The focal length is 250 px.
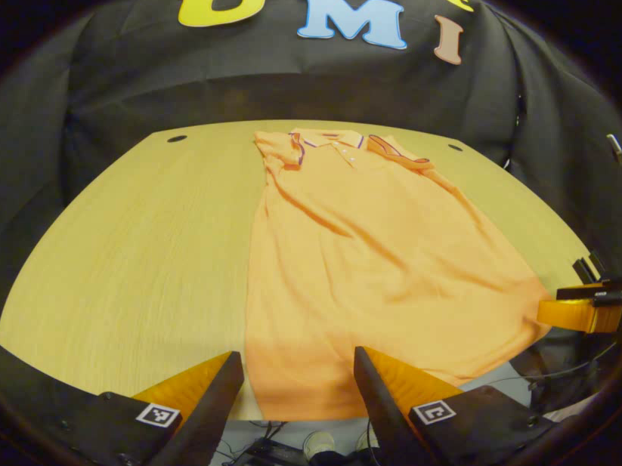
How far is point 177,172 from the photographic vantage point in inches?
15.05

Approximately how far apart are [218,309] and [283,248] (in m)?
0.09

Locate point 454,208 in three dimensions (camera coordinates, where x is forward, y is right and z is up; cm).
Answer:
(31.2, 21.3, 4.4)

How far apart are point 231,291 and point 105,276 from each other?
15.3 centimetres

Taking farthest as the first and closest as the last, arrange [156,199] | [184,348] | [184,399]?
[156,199], [184,348], [184,399]

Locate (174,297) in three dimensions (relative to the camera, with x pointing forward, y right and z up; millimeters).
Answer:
(179, -119, -63)

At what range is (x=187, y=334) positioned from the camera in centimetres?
15.4

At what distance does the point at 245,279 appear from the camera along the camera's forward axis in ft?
0.67

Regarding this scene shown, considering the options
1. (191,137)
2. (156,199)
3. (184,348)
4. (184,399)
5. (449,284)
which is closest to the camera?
(184,399)

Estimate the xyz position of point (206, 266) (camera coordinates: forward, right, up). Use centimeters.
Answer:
(21.1, -9.9, -3.6)

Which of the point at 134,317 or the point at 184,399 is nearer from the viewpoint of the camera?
the point at 184,399

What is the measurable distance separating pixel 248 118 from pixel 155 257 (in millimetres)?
670

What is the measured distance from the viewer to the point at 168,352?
13.8cm

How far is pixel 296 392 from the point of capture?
4.97 inches

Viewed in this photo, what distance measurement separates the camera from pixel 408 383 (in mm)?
86

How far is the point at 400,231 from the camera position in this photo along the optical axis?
263 mm

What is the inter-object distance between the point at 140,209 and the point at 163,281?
17.2 cm

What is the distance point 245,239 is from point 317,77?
0.70 metres

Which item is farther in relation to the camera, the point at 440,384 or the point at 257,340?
the point at 257,340

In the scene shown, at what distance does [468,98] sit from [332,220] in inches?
30.74

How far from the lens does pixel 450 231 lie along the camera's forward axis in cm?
27.1

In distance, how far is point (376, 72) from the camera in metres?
0.60

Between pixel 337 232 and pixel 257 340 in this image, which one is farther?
pixel 337 232
